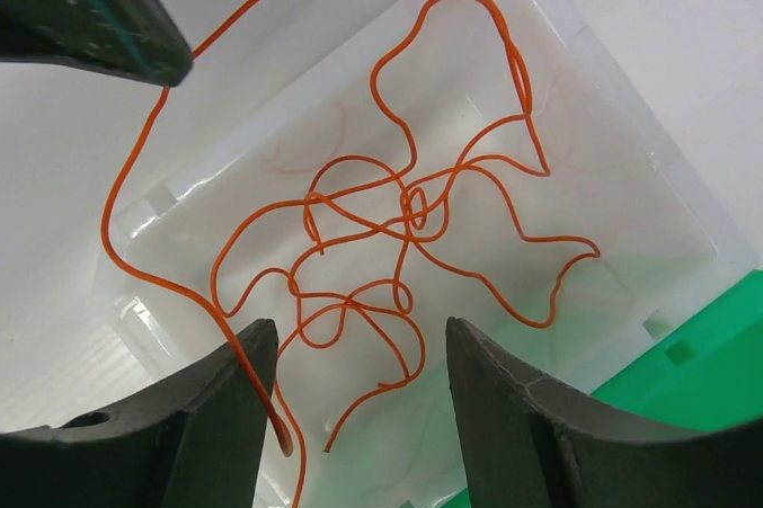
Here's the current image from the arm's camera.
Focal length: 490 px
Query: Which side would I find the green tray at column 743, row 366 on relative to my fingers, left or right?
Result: right
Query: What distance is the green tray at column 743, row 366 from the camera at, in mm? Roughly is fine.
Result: 137 mm
